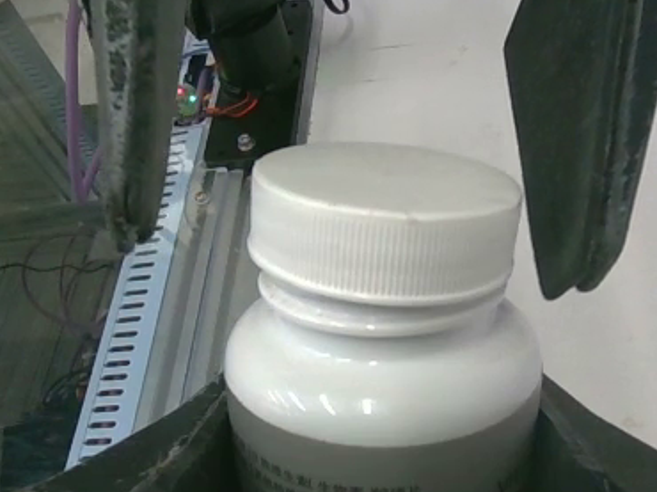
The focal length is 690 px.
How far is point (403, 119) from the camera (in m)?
0.53
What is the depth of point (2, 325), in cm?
61.1
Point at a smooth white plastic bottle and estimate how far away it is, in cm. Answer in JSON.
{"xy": [382, 468], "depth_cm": 9.3}
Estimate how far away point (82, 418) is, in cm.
42.7
